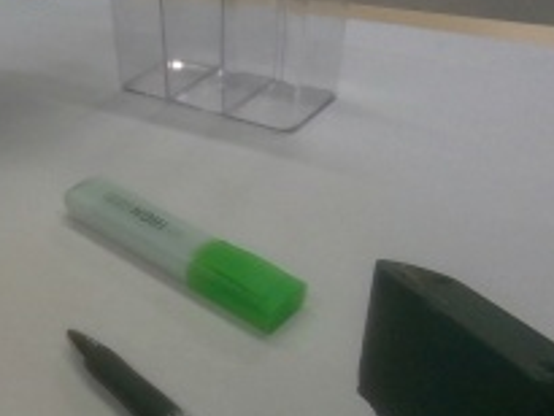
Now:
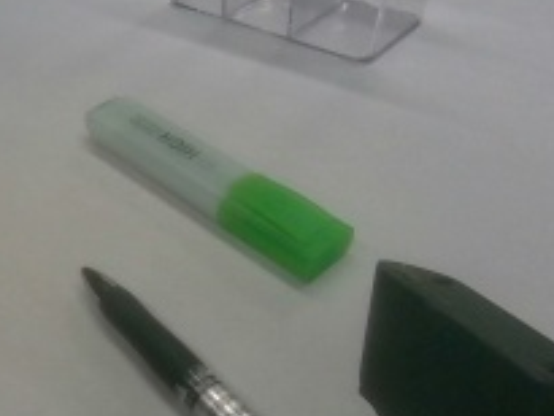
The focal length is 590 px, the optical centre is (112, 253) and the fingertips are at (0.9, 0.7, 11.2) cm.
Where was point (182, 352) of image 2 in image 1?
[160, 399]
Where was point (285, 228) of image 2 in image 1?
[246, 286]
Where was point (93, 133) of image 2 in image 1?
[71, 211]
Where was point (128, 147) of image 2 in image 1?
[103, 221]
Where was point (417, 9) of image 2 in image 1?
[331, 86]
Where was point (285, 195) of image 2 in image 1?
[243, 257]
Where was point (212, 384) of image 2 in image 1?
out of view
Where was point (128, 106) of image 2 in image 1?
[101, 185]
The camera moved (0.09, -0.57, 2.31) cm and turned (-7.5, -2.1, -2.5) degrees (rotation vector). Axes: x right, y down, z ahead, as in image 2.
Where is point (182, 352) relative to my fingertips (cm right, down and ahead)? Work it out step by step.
In image 1: (160, 399)
Lens distortion: small
Corrected for the turn = (160, 399) rotated by (7.5, 2.1, 2.5) degrees = (176, 322)
Parallax in y = 322 - 352 = -30 px
Pixels from centre = 322 - 253 = 69 px
Depth = (focal length × move down - pixels from centre × move ahead) / parallax = (590 × (-0.57) - 69 × 2.31) / (-30) = (-336.3 - 159.39) / (-30) = -495.69 / (-30) = 16.5 cm
Right of the camera = (x - centre x) × depth / focal length = (182 - 112) × 16.5 / 590 = 2.0 cm
Down from the camera = (y - centre y) × depth / focal length = (352 - 253) × 16.5 / 590 = 2.8 cm
From the fingertips = (right, down, depth) - fingertips = (2.0, 2.8, 16.5) - (0.9, 0.7, 11.2) = (1.1, 2.1, 5.3) cm
Would closing now pinch that exact spot? no
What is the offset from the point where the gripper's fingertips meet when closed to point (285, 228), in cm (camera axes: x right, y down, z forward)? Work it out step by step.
In image 1: (246, 286)
Lens distortion: small
Corrected for the turn = (246, 286) rotated by (7.5, 2.1, 2.5) degrees = (269, 215)
Parallax in x = 269 - 285 = -16 px
Pixels from centre = 269 - 112 = 157 px
Depth = (focal length × move right - pixels from centre × move ahead) / parallax = (590 × 0.09 - 157 × 2.31) / (-16) = (53.1 - 362.67) / (-16) = -309.57 / (-16) = 19.3 cm
Right of the camera = (x - centre x) × depth / focal length = (285 - 112) × 19.3 / 590 = 5.7 cm
Down from the camera = (y - centre y) × depth / focal length = (228 - 253) × 19.3 / 590 = -0.8 cm
From the fingertips = (right, down, depth) - fingertips = (5.7, -0.8, 19.3) - (0.9, 0.7, 11.2) = (4.8, -1.5, 8.1) cm
Would closing now pinch that exact spot? no
